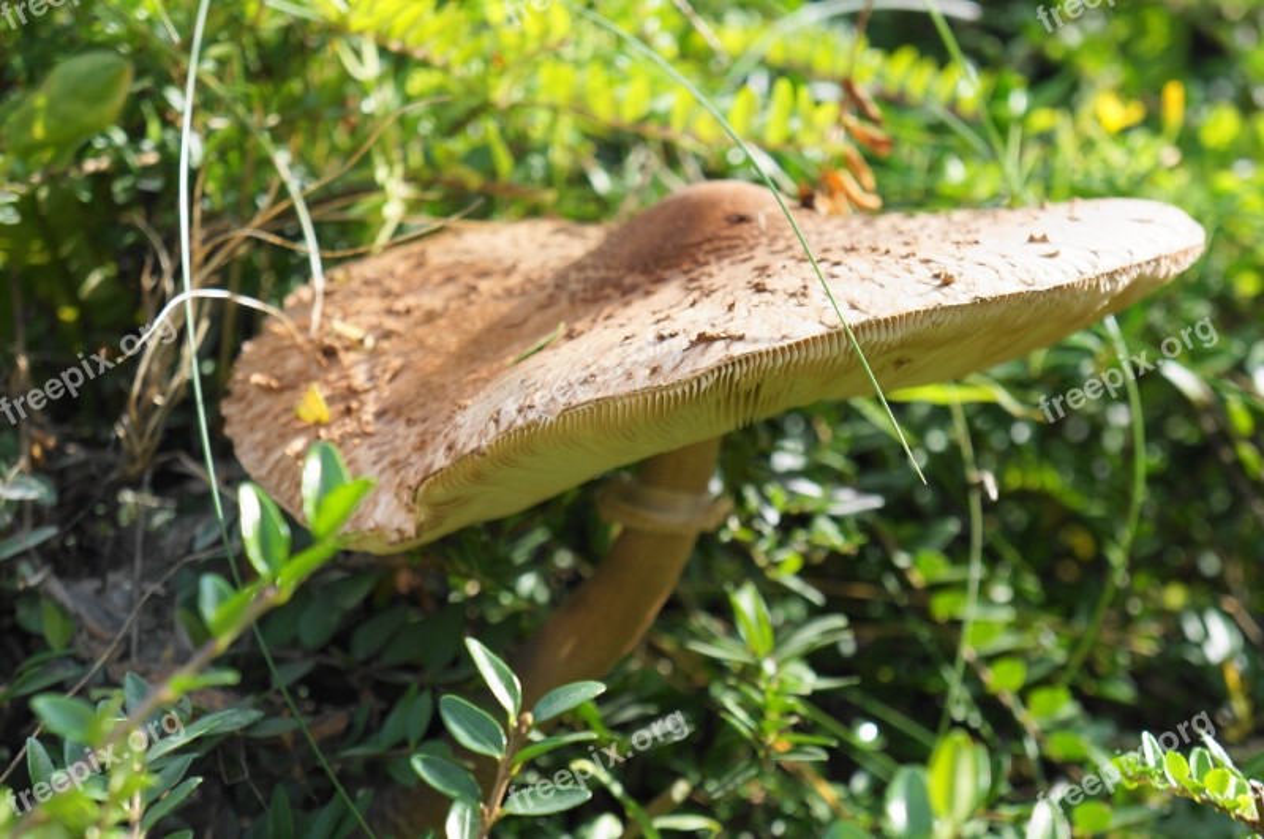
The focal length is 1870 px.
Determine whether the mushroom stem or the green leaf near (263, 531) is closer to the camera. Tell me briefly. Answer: the green leaf
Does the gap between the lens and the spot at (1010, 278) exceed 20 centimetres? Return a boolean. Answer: true
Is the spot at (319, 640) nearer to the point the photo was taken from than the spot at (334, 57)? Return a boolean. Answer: true
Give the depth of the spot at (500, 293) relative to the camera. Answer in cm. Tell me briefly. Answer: Roughly 40.9 centimetres.
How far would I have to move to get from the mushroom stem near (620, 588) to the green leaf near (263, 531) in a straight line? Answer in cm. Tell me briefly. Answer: That's roughly 12.6 centimetres.
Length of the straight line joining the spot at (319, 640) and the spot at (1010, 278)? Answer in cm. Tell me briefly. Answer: Around 16.2 centimetres, point to point.
